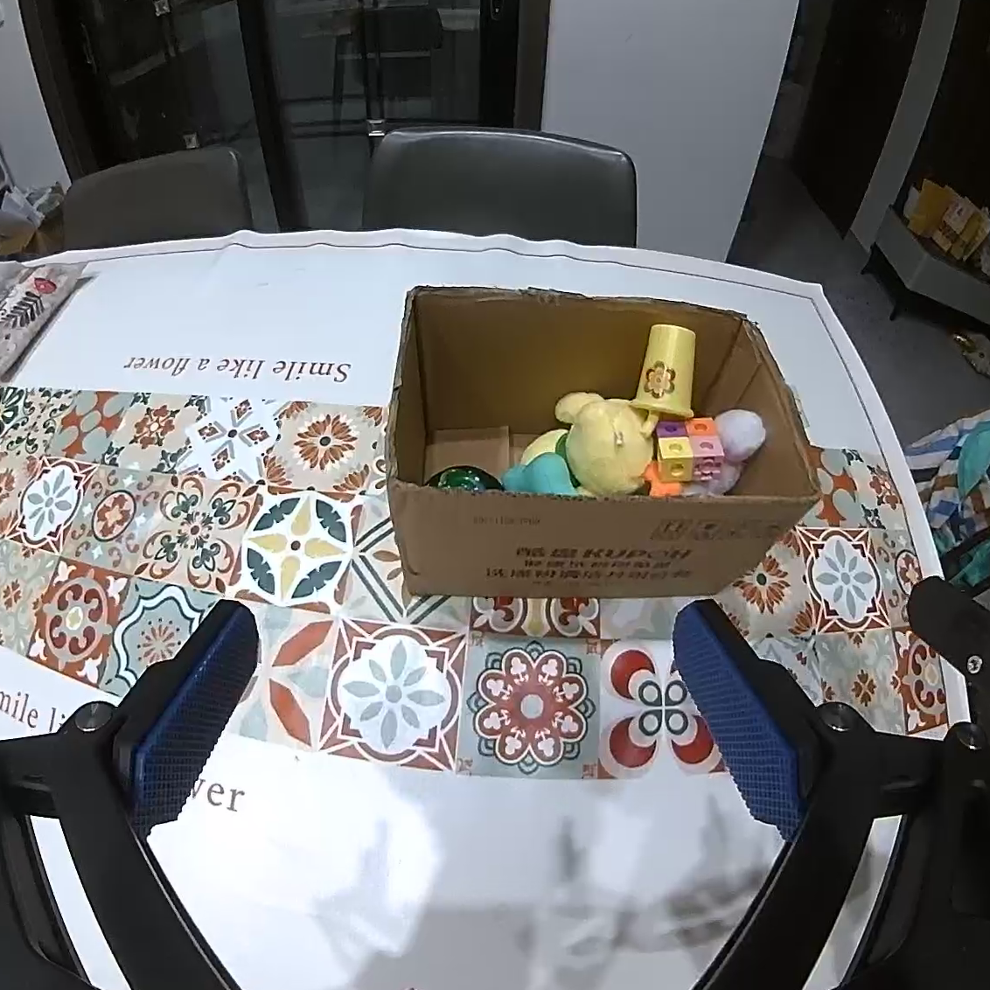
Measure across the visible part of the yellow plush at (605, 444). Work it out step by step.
Actual span ≈ 5.6 cm
Edges: (565, 441), (652, 449)
Span in the image = √((652 − 565)² + (449 − 441)²) = 87 px
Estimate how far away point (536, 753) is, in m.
0.303
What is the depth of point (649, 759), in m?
0.297
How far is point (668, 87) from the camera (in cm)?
101.8
